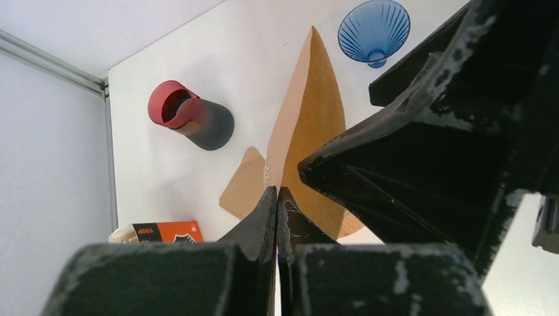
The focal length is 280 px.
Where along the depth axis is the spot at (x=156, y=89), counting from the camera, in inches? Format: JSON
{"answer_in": 17.3}
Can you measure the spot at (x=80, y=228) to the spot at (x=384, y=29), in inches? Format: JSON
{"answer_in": 27.0}
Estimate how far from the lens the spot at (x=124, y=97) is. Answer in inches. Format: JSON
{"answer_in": 26.4}
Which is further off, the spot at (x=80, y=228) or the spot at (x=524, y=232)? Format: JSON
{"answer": "spot at (x=80, y=228)"}
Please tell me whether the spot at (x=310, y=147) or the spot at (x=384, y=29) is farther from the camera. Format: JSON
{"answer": "spot at (x=384, y=29)"}
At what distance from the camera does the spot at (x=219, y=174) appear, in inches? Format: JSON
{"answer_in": 20.6}
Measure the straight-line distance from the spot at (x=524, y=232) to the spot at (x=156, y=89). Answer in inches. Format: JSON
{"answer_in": 21.2}
